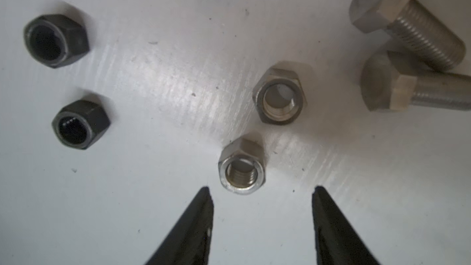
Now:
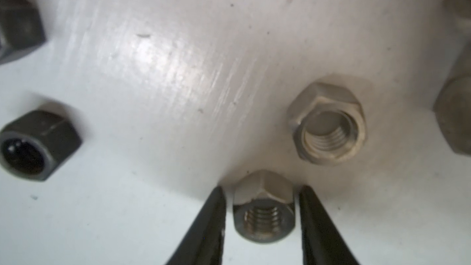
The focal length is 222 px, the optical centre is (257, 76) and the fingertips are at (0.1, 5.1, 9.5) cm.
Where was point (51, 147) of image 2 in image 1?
[91, 122]
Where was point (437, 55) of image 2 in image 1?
[354, 44]
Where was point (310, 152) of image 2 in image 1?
[269, 116]
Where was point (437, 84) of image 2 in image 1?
[359, 65]
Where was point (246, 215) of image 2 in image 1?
[228, 169]
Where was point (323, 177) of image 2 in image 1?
[286, 140]
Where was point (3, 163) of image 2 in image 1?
[58, 135]
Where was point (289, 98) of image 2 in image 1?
[254, 81]
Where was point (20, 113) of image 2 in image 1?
[70, 101]
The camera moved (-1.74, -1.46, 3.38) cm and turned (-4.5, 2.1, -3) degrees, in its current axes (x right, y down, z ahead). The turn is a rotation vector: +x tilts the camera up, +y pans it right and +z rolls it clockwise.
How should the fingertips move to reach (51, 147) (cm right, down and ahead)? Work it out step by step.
Match in image 1: (91, 122)
Lens distortion: small
Corrected for the turn = (91, 122) rotated by (4.5, -2.1, 3) degrees = (78, 96)
Disparity in y = 96 - 147 = -51 px
Pixels from centre = 96 - 76 = 20 px
Depth = (focal length * move down - pixels from centre * move ahead) / disparity = (222 * (-1.46) - 20 * 3.38) / (-51) = (-324.12 - 67.6) / (-51) = -391.72 / (-51) = 7.7 cm
Right of the camera: about -7.2 cm
Down from the camera: about 2.3 cm
Offset = (right, down, depth) - fingertips = (-7.2, 2.3, 7.7) - (0.1, 5.1, 9.5) = (-7.3, -2.8, -1.8) cm
If I closed now, would that point be between the fingertips? no
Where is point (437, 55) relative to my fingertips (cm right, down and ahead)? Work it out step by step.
Match in image 1: (354, 44)
Lens distortion: small
Corrected for the turn = (354, 44) rotated by (4.5, -2.1, 3) degrees = (348, 32)
Disparity in x = 348 - 437 = -89 px
Pixels from centre = 348 - 257 = 91 px
Depth = (focal length * move right - pixels from centre * move ahead) / disparity = (222 * (-1.74) - 91 * 3.38) / (-89) = (-386.28 - 307.58) / (-89) = -693.86 / (-89) = 7.8 cm
Right of the camera = (x - centre x) * depth / focal length = (437 - 257) * 7.8 / 222 = 6.3 cm
Down from the camera = (y - centre y) * depth / focal length = (55 - 76) * 7.8 / 222 = -0.7 cm
Offset = (right, down, depth) - fingertips = (6.3, -0.7, 7.8) - (0.1, 5.1, 9.5) = (6.2, -5.8, -1.7) cm
If I closed now, would that point be between the fingertips? no
